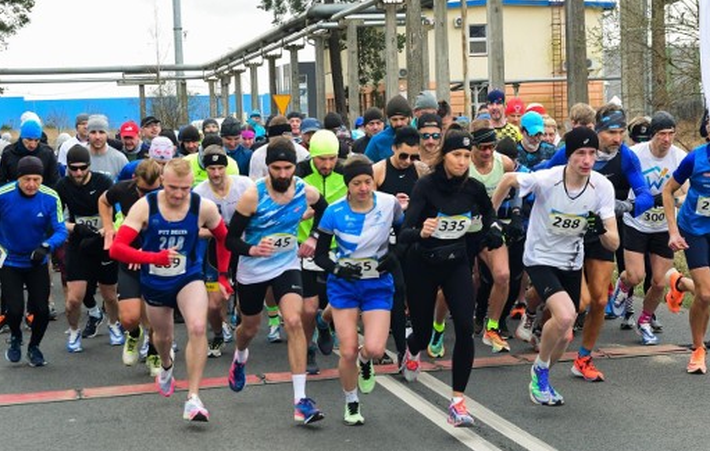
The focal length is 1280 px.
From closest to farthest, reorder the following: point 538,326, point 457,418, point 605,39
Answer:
point 457,418 → point 538,326 → point 605,39

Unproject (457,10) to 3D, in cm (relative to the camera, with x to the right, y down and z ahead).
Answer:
(502, -1051, 6231)

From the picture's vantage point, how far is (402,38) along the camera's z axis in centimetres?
5910

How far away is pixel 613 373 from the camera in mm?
10193

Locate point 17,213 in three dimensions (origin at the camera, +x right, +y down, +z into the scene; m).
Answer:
(-2.98, -0.11, 11.26)

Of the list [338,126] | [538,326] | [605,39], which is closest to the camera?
[538,326]

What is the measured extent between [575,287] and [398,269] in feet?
4.85

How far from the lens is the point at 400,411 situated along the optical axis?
353 inches

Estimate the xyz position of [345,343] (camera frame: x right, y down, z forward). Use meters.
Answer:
(-0.06, 0.78, 8.47)

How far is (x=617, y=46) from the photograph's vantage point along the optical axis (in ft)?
78.9

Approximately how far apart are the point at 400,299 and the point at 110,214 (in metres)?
2.85

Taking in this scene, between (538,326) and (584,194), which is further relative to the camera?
(538,326)

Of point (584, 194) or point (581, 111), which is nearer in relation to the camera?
point (584, 194)

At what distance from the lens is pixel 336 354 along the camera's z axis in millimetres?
11613

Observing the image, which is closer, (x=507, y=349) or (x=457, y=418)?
(x=457, y=418)

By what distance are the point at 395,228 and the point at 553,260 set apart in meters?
1.28

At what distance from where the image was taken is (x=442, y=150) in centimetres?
868

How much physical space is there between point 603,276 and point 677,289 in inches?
60.7

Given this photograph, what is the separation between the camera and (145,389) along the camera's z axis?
33.3ft

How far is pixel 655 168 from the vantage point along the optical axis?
1166 cm

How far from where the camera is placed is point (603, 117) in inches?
438

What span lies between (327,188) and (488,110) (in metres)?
4.13

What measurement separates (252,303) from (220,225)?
61cm
